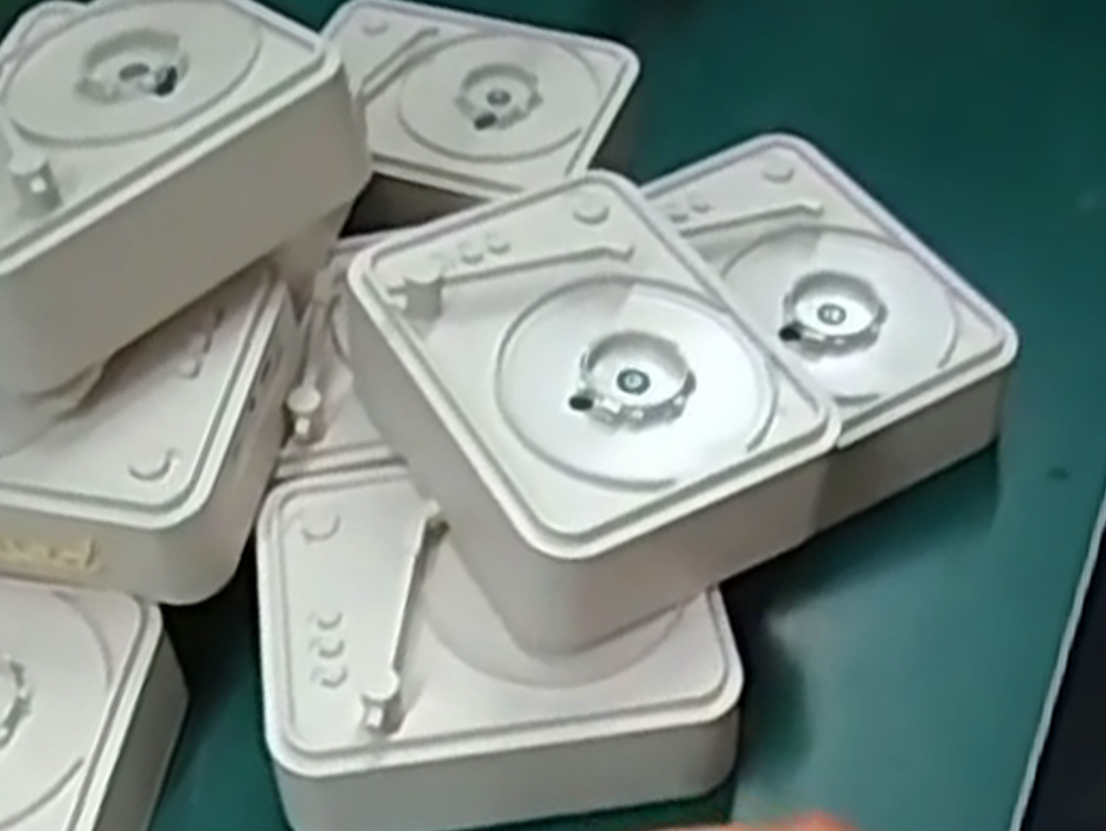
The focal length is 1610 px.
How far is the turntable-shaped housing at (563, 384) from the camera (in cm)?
45.7
